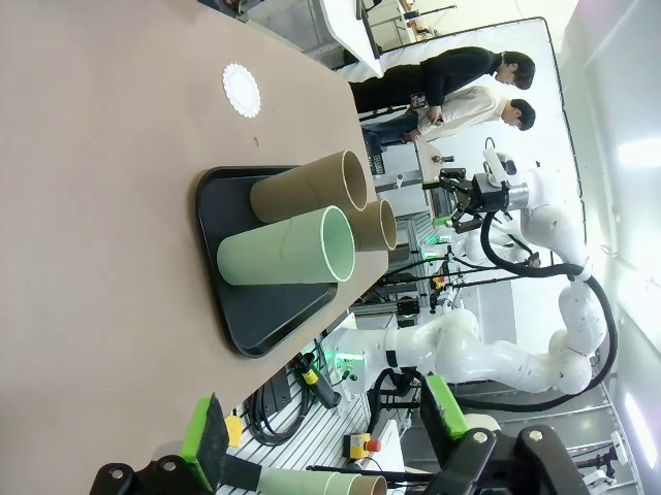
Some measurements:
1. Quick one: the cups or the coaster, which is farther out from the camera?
The coaster sits farther back.
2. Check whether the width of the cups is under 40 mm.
Nope.
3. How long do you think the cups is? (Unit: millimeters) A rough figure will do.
I'd put the cups at 171 mm.
